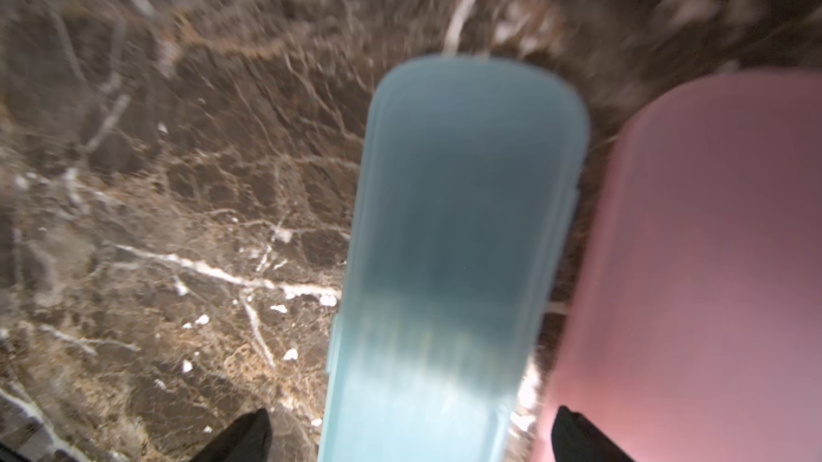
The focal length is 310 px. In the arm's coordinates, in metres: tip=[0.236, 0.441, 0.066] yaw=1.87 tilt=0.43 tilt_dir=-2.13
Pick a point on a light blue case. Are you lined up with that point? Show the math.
Light blue case: pixel (477, 134)
Going straight down, the gripper lands at: (438, 355)
Offset right in the image ≈ 0.014 m
Offset up in the image ≈ 0.088 m
Image right, in the arm's axes = (cos(yaw), sin(yaw)) = (cos(1.87), sin(1.87)) = (-0.295, 0.956)
Image up, in the arm's axes = (-sin(yaw), cos(yaw)) = (-0.956, -0.295)
Move = offset right · image right + offset up · image up = 0.014 · (-0.295, 0.956) + 0.088 · (-0.956, -0.295) = (-0.088, -0.013) m
New position = tip + move = (0.236, 0.441) + (-0.088, -0.013) = (0.148, 0.428) m
Distance to move = √((-0.088)² + (-0.013)²) = 0.089 m
Lined up (within 0.02 m)? 0.089 ≥ 0.02, so no
